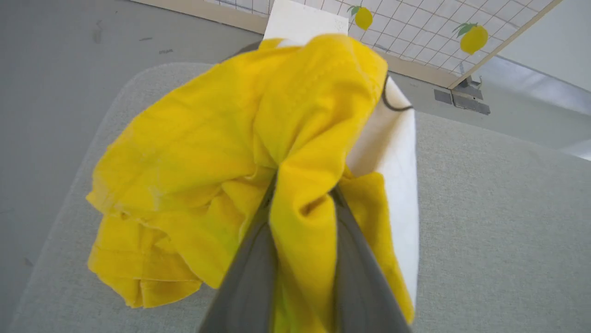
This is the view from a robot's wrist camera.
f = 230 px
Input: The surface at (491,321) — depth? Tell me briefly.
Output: 19.5cm, roughly.
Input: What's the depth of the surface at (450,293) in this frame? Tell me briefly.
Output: 19.8cm or so.
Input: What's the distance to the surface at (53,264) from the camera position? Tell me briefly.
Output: The camera is 16.9cm from the surface at (53,264).
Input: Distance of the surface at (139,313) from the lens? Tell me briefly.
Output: The surface at (139,313) sits about 16.1cm away.
